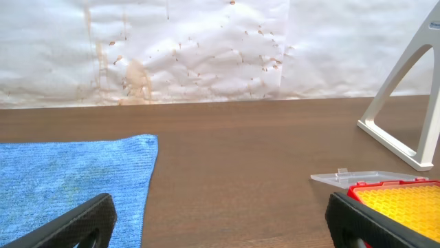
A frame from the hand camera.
the cloth at <69, 175> offset left or right of the gripper = 24.7 cm left.
finger-to-tip box at <399, 200> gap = 26.7 cm.
sensor-to-cloth at <69, 175> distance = 35.6 cm.
